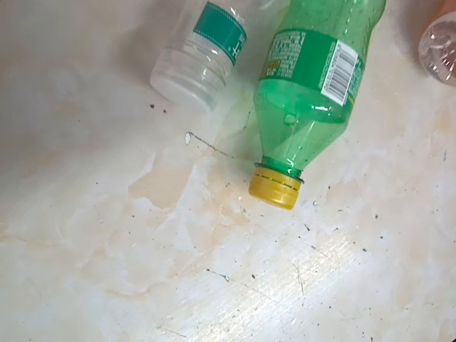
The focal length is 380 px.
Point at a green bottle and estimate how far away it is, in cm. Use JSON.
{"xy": [307, 89], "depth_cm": 21.7}
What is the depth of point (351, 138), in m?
0.293
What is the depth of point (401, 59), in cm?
30.9
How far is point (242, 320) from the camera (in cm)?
26.2
